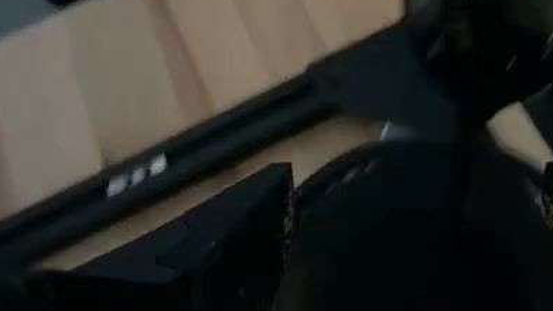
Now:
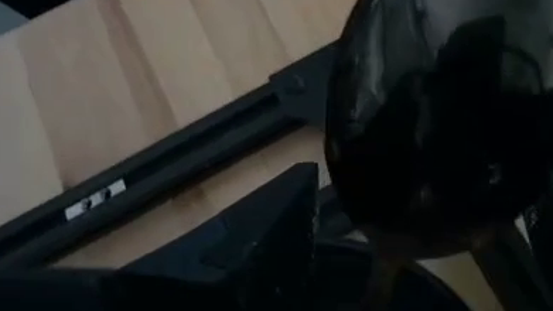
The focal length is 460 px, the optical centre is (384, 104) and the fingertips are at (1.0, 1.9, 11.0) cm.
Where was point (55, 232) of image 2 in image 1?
[93, 208]
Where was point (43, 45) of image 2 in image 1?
[87, 31]
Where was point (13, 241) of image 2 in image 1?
[54, 214]
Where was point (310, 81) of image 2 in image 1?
[347, 72]
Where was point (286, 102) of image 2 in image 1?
[322, 91]
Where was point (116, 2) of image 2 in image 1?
out of view
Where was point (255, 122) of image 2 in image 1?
[292, 108]
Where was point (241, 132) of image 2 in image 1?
[279, 117]
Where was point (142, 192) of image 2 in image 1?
[179, 173]
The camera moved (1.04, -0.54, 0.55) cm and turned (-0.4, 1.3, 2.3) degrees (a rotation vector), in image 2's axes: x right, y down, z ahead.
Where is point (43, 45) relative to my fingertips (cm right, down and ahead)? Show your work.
Match in image 1: (87, 31)
Lens distortion: small
Without the rotation = (87, 31) rotated by (0.4, -1.3, -2.3) degrees = (69, 39)
Parallax in x = 69 - 43 = 26 px
Pixels from centre = 69 - 384 = -315 px
Depth = (focal length * move right - pixels from centre * move ahead) / parallax = (460 * 1.04 - (-315) * 0.55) / 26 = (478.4 - (-173.25)) / 26 = 651.65 / 26 = 25.1 cm
Right of the camera ~ -19.0 cm
Down from the camera ~ -3.2 cm
From the fingertips = (right, down, depth) - fingertips = (-19.0, -3.2, 25.1) - (1.0, 1.9, 11.0) = (-20.0, -5.1, 14.1) cm
Between the fingers? no
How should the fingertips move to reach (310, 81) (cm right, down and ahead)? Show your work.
Match in image 1: (347, 72)
Lens distortion: small
Without the rotation = (347, 72) rotated by (0.4, -1.3, -2.3) degrees = (335, 70)
Parallax in x = 335 - 310 = 25 px
Pixels from centre = 335 - 384 = -49 px
Depth = (focal length * move right - pixels from centre * move ahead) / parallax = (460 * 1.04 - (-49) * 0.55) / 25 = (478.4 - (-26.95)) / 25 = 505.35 / 25 = 20.2 cm
Right of the camera = (x - centre x) * depth / focal length = (310 - 384) * 20.2 / 460 = -3.2 cm
Down from the camera = (y - centre y) * depth / focal length = (81 - 104) * 20.2 / 460 = -1.0 cm
From the fingertips = (right, down, depth) - fingertips = (-3.2, -1.0, 20.2) - (1.0, 1.9, 11.0) = (-4.2, -2.9, 9.2) cm
Between the fingers? no
